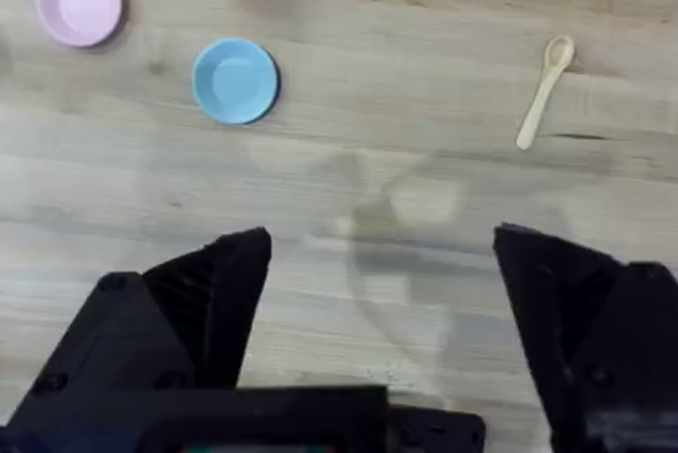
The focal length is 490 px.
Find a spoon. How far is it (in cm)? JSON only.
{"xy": [544, 91], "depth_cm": 46.0}
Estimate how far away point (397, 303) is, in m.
0.475
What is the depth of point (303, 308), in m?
0.477
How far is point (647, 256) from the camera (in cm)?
46.9
